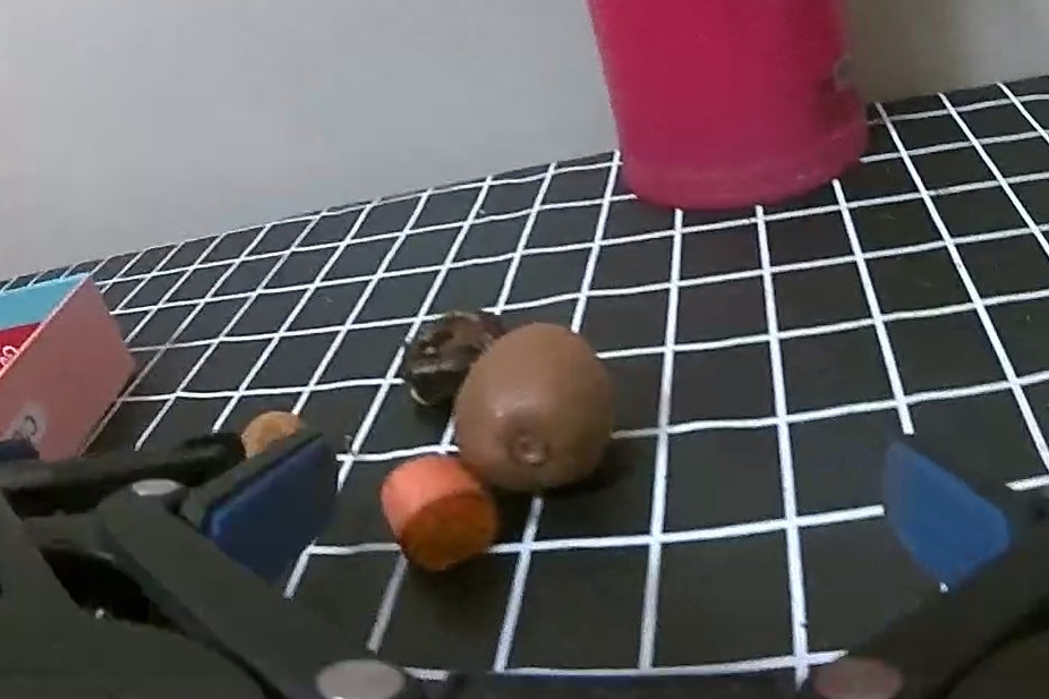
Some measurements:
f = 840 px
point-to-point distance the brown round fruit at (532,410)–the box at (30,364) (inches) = 9.7
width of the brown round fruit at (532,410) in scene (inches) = 1.9
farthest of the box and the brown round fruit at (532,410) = box
